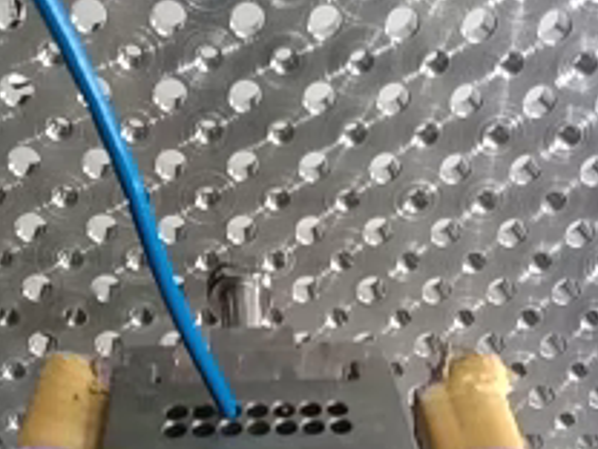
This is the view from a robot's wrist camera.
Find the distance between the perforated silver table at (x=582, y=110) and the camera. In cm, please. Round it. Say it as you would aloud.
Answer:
Twenty-four centimetres.
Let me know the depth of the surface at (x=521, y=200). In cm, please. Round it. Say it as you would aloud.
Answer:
Twenty-five centimetres.
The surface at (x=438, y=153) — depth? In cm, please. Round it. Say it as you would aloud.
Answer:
Twenty-four centimetres.
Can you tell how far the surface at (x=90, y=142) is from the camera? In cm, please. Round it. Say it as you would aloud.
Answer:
Twenty-three centimetres.
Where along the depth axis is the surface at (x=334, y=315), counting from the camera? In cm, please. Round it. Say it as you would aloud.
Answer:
Twenty-seven centimetres.
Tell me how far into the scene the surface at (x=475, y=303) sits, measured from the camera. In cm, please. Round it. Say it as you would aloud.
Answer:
Twenty-seven centimetres.
